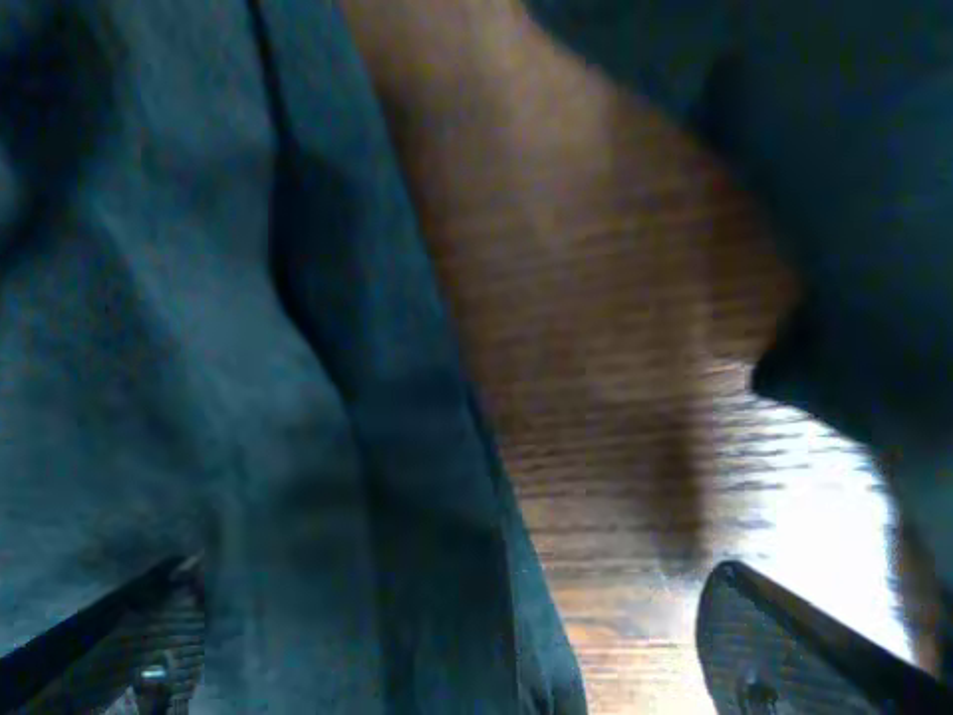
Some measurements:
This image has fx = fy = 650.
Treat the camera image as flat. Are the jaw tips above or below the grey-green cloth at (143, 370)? below
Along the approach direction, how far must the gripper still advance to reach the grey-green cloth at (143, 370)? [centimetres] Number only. 3.1
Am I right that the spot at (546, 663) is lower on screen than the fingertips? yes
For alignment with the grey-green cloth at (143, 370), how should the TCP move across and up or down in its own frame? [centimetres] left: 5.5, up: 2.1
